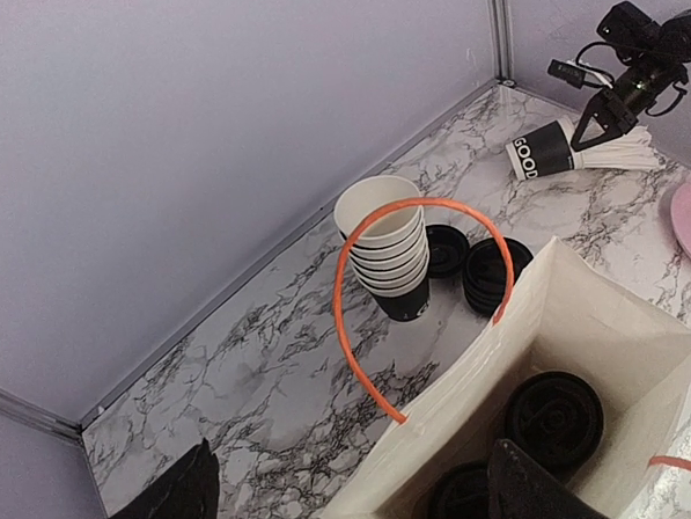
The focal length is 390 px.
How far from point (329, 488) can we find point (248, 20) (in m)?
0.596

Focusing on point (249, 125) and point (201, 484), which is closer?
point (201, 484)

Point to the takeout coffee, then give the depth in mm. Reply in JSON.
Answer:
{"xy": [553, 418], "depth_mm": 266}

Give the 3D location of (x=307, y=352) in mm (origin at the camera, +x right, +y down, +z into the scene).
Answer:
(-53, 128, 528)

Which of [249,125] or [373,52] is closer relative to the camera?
[249,125]

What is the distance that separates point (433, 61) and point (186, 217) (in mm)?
524

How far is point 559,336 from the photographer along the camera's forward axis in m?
0.272

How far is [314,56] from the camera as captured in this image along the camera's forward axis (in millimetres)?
526

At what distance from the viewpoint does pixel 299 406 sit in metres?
0.485

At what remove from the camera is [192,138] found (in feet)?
1.591

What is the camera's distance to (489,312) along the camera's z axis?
0.451 m

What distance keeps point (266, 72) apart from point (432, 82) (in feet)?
1.159

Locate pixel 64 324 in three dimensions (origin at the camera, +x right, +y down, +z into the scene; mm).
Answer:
(-431, 99, 487)

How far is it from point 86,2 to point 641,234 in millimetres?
785

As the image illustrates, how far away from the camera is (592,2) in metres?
0.508

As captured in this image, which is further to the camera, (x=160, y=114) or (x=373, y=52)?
(x=373, y=52)

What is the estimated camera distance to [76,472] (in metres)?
0.511

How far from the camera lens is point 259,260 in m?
0.657
